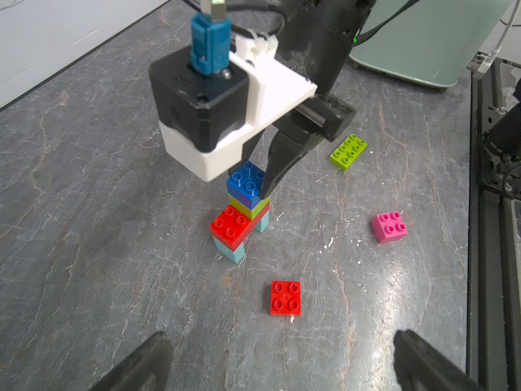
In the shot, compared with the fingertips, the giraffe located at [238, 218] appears higher.
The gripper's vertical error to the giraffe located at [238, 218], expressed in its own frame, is 3.6 cm down.
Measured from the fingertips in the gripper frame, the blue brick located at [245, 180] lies 3.4 cm left, 0.5 cm up and 14.9 cm forward.
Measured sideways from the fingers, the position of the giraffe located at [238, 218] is 4.5 cm left.
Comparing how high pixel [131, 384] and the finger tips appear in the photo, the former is lower.
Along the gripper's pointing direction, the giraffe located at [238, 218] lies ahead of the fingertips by 15.2 cm.
